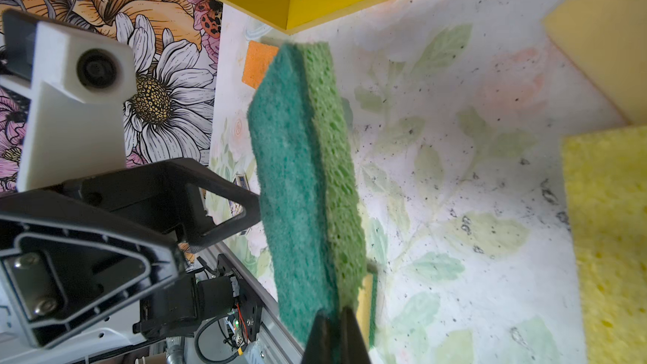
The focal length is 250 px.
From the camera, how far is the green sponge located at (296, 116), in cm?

Roughly 9.4 cm

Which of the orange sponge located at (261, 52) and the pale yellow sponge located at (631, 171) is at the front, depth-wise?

The pale yellow sponge

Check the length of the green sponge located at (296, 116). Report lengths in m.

Roughly 0.092 m

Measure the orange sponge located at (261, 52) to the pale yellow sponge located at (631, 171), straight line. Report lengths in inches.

Roughly 16.7 in

